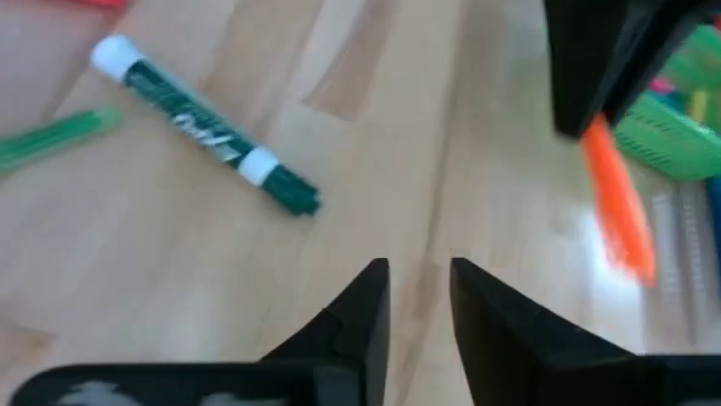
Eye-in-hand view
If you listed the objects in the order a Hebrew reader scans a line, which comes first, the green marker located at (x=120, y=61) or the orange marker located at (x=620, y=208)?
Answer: the orange marker
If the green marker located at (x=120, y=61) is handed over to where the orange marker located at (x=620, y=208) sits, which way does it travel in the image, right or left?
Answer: right
